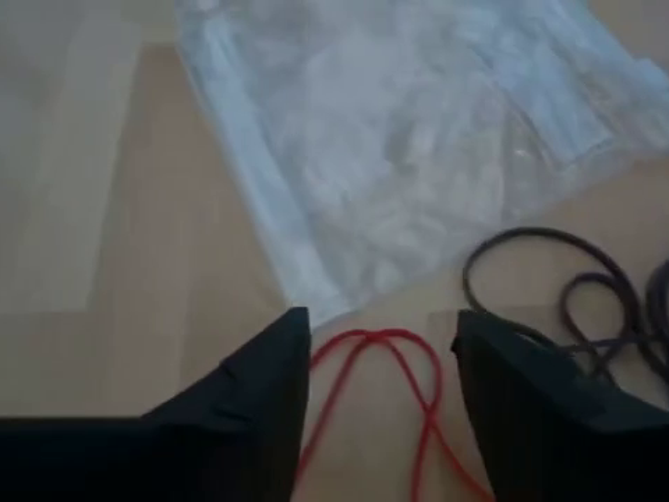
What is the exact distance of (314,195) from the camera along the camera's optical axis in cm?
17.4

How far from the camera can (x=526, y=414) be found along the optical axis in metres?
0.07

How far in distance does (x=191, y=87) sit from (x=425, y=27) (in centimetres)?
10.8

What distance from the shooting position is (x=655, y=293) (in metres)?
0.14

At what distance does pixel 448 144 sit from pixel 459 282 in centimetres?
5.5

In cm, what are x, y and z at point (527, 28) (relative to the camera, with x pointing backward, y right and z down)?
(-18.5, 7.9, -9.1)

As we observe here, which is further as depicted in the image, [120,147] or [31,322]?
[120,147]

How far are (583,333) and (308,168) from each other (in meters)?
0.11

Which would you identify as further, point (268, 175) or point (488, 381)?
point (268, 175)

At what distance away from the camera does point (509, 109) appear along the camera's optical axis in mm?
172

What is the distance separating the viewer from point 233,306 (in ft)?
0.53

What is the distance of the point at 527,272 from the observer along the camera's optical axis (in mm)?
149

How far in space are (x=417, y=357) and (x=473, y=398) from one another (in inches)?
2.14

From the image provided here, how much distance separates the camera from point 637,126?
0.16 m

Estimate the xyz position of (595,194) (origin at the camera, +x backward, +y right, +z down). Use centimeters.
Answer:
(-15.4, 8.9, -1.9)

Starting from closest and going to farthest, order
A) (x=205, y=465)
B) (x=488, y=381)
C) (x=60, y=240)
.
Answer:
(x=205, y=465), (x=488, y=381), (x=60, y=240)

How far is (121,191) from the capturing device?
0.19 meters
